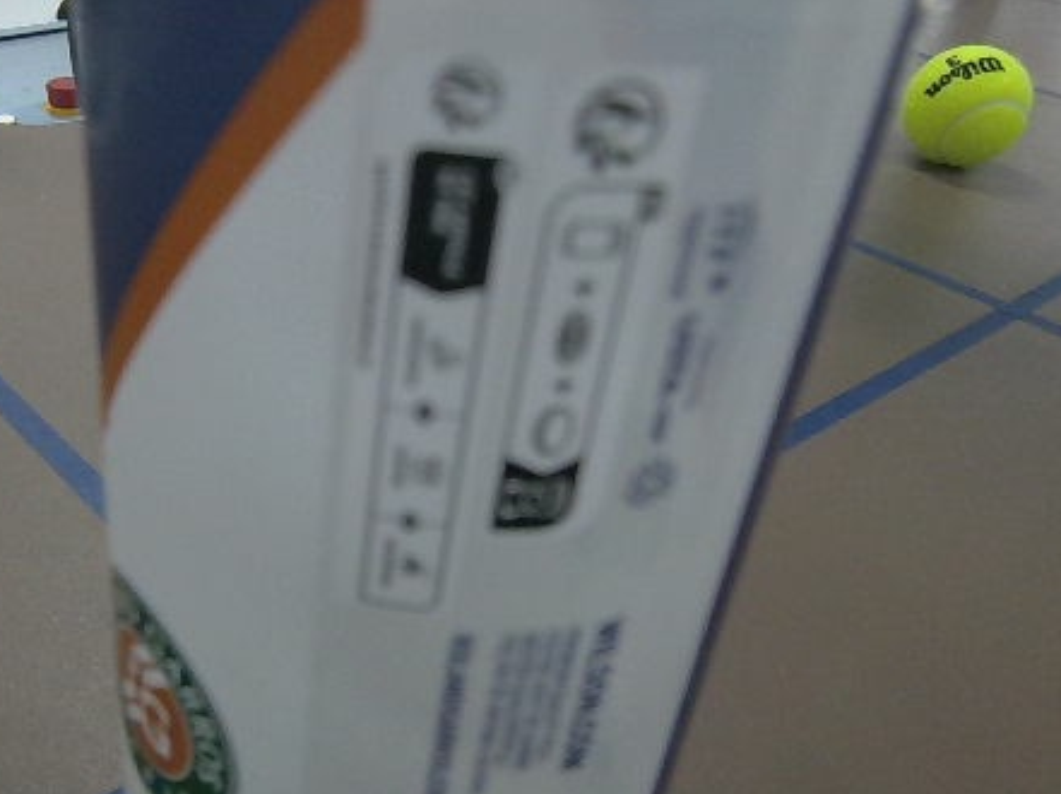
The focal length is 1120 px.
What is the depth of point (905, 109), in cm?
65.1
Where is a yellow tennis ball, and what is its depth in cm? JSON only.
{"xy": [968, 104], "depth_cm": 62.2}
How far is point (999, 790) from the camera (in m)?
0.272
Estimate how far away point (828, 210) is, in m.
0.083
